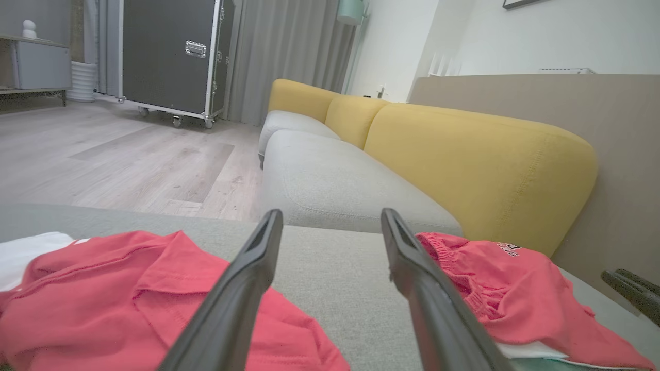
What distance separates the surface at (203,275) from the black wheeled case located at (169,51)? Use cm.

248

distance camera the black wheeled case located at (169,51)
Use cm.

198

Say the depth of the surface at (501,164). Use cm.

72

